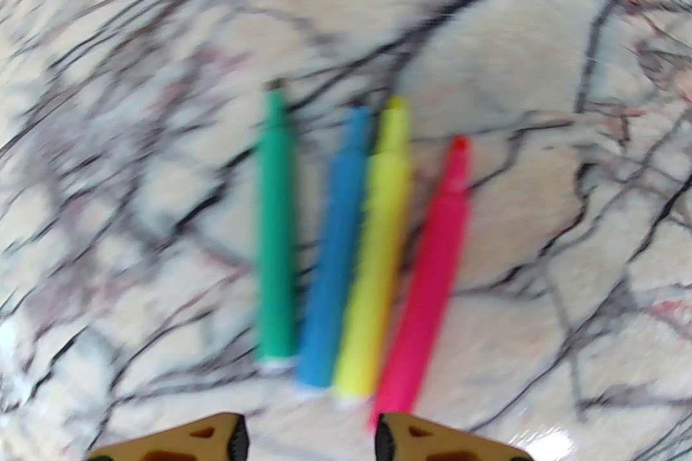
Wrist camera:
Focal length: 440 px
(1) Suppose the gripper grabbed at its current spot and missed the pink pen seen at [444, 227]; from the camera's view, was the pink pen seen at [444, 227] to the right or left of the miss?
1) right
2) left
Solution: 1
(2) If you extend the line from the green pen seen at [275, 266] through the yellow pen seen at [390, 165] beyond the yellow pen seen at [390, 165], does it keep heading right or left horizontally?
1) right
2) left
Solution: 1
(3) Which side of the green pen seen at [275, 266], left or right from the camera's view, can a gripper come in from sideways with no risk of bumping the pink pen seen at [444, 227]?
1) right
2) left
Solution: 2
